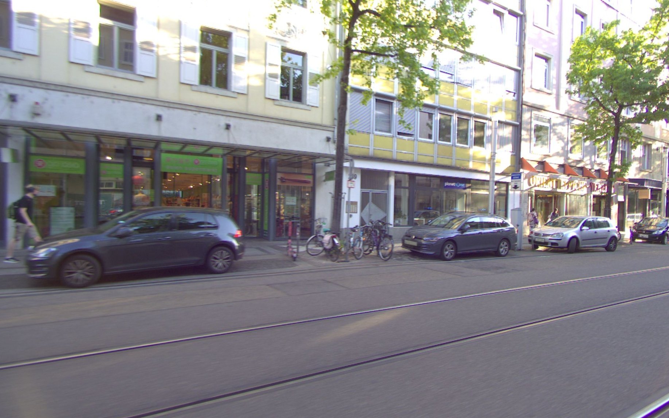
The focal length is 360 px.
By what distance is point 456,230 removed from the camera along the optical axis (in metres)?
11.8

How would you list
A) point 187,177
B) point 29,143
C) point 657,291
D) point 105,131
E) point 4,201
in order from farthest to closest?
point 187,177 → point 29,143 → point 105,131 → point 4,201 → point 657,291

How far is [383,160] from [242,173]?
6168 millimetres

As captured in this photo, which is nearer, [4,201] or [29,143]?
[4,201]

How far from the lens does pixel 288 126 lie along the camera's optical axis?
1410 centimetres

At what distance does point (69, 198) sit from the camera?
48.0 feet

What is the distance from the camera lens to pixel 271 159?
1387cm

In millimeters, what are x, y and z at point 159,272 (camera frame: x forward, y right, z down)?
(8104, -3914, 1368)

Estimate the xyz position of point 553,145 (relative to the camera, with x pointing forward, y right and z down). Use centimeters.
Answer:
(2326, 1435, -400)

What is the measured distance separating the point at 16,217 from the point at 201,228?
14.9ft

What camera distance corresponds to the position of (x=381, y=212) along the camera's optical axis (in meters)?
16.6

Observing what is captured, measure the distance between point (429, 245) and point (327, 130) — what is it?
653 centimetres

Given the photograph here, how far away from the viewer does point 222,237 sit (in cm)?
825

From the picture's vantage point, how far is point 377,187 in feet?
57.1

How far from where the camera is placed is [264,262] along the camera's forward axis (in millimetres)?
9343

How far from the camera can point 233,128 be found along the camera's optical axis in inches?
513

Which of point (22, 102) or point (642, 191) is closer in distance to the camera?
point (22, 102)

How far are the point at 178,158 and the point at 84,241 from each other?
605 centimetres

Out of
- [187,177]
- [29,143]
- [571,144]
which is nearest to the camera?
[29,143]

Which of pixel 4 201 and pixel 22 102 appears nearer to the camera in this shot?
pixel 4 201

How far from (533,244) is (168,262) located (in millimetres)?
14691

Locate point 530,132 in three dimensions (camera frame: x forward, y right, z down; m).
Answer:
(22.06, 12.18, -4.58)

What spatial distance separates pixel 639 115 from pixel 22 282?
81.0 ft
